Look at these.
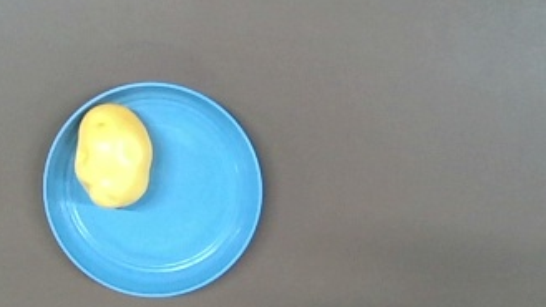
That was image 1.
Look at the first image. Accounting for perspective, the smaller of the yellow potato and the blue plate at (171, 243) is the yellow potato.
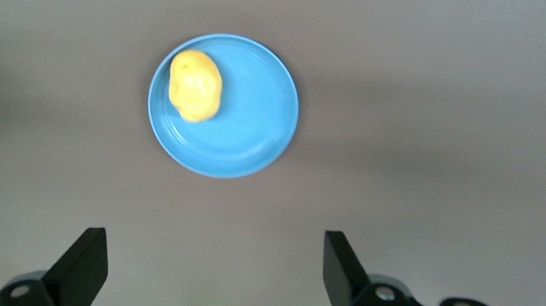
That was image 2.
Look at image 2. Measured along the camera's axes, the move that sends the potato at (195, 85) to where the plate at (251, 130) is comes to 0.070 m right, 0.060 m down and 0.065 m forward.
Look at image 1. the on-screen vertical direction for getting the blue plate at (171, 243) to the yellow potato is up
